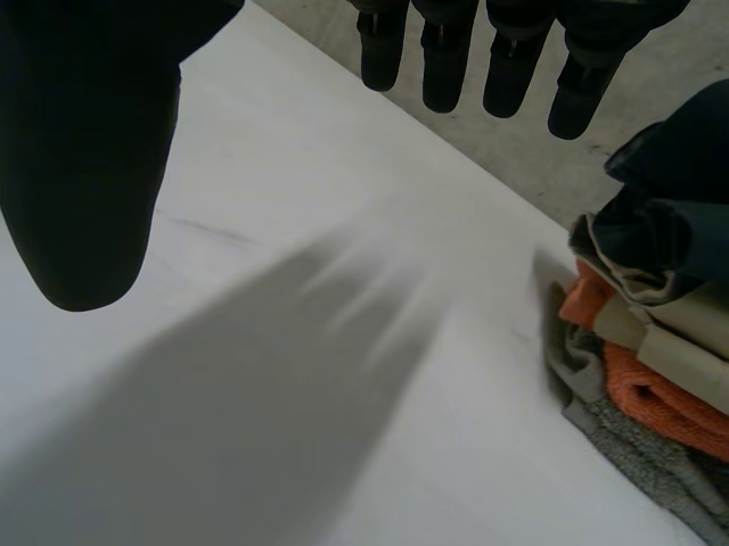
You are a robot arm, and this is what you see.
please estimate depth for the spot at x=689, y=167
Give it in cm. It's 25.7 cm away.
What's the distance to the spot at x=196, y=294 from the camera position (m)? It's 0.199 m away.
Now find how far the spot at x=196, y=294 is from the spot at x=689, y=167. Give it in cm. It comes to 27.9 cm.
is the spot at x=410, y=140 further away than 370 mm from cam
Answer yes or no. Yes.
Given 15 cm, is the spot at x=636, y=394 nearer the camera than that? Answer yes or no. No.
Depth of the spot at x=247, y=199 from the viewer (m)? About 0.266 m.
